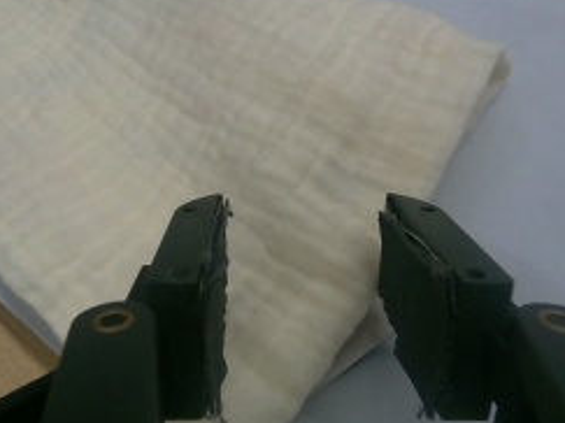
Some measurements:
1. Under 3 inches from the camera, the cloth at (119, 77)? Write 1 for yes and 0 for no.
0
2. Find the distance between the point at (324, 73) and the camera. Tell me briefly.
About 6.3 inches from the camera.
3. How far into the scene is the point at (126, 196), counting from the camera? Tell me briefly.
About 6.2 inches.
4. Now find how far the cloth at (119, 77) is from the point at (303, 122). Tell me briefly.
Estimated: 2.9 inches.
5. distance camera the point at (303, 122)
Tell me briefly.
About 6.0 inches from the camera.
